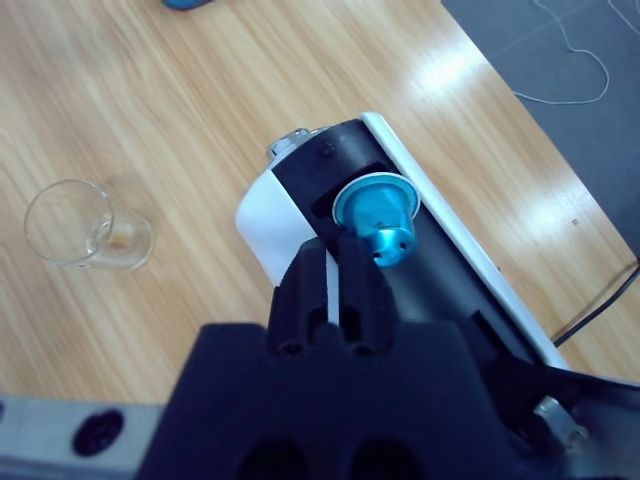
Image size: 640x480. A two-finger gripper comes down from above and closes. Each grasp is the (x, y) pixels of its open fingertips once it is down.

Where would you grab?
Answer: [[103, 222], [138, 208]]

